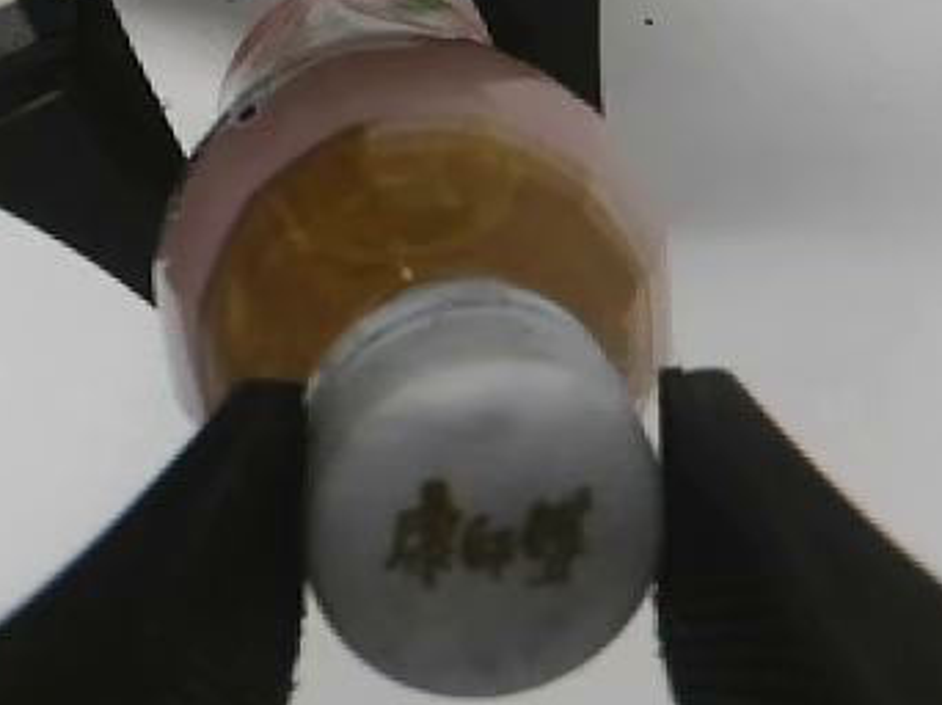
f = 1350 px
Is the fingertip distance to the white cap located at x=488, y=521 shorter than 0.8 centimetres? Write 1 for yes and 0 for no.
0

